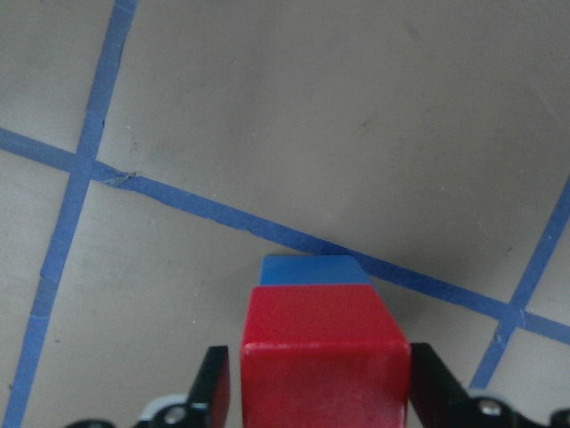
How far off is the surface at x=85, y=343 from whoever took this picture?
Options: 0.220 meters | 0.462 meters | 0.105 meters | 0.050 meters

0.220 meters

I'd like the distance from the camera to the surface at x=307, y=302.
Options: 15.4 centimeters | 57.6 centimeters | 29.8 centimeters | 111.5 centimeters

15.4 centimeters

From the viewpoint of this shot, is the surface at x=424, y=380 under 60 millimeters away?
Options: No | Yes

No

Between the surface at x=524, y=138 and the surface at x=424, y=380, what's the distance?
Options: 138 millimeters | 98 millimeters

138 millimeters

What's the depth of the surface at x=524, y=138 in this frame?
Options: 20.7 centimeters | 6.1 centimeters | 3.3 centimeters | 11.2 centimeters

20.7 centimeters

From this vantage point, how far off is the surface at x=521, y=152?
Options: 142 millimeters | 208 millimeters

208 millimeters

